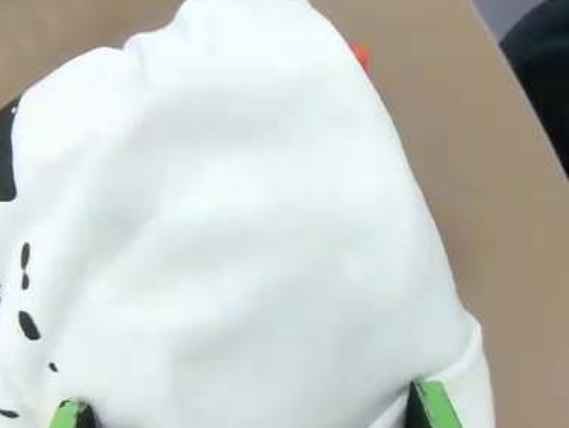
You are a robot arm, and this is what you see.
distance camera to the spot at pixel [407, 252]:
125 mm.
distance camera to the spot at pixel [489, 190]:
290 mm.
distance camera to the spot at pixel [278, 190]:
119 mm.
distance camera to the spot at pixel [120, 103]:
115 mm.
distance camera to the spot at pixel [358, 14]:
288 mm.
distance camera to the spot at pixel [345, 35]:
290 mm.
